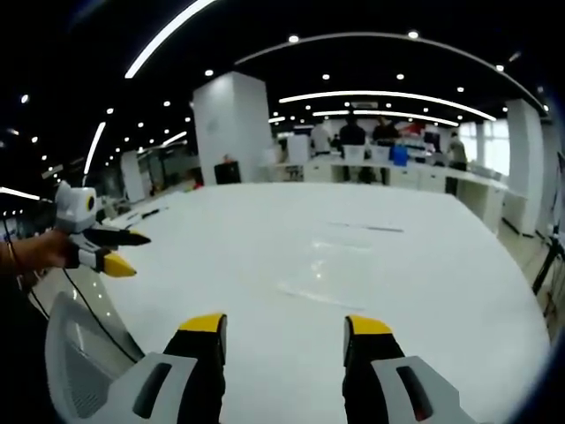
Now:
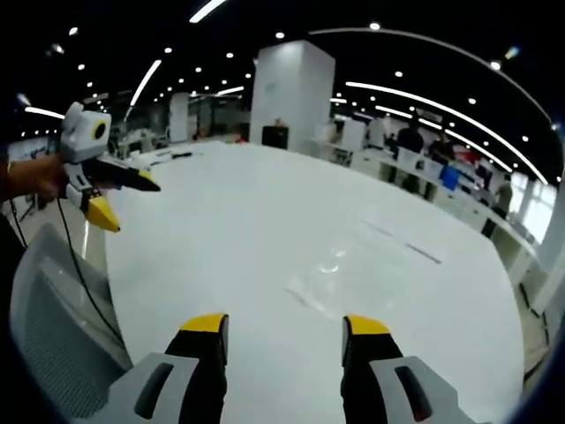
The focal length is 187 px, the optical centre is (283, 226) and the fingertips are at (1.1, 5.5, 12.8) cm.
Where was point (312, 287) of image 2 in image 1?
[299, 284]
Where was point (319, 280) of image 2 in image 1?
[303, 278]
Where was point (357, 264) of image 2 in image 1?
[332, 257]
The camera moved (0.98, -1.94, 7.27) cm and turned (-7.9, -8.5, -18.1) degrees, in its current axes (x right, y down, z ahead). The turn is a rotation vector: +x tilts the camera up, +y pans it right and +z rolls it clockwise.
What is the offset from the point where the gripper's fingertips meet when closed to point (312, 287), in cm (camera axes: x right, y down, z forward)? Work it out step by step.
In image 1: (299, 284)
Lens distortion: small
With the camera's turn undone = (299, 284) rotated by (7.9, 8.5, 18.1) degrees = (311, 264)
Disparity in y = 264 - 287 = -23 px
Pixels from centre = 264 - 226 = 38 px
Depth = (focal length * move down - pixels from centre * move ahead) / disparity = (187 * (-1.94) - 38 * 7.27) / (-23) = (-362.78 - 276.26) / (-23) = -639.04 / (-23) = 27.8 cm
Right of the camera: about 4.5 cm
Down from the camera: about 9.5 cm
From the fingertips = (right, down, depth) - fingertips = (4.5, 9.5, 27.8) - (1.1, 5.5, 12.8) = (3.4, 4.0, 15.0) cm
Is that point where the fingertips would close? no
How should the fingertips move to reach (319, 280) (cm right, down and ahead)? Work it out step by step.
In image 1: (303, 278)
Lens distortion: small
With the camera's turn undone = (303, 278) rotated by (7.9, 8.5, 18.1) degrees = (317, 260)
Disparity in y = 260 - 280 = -20 px
Pixels from centre = 260 - 226 = 34 px
Depth = (focal length * move down - pixels from centre * move ahead) / disparity = (187 * (-1.94) - 34 * 7.27) / (-20) = (-362.78 - 247.18) / (-20) = -609.96 / (-20) = 30.5 cm
Right of the camera: about 6.0 cm
Down from the camera: about 9.2 cm
From the fingertips = (right, down, depth) - fingertips = (6.0, 9.2, 30.5) - (1.1, 5.5, 12.8) = (4.9, 3.7, 17.7) cm
Is that point where the fingertips would close? no
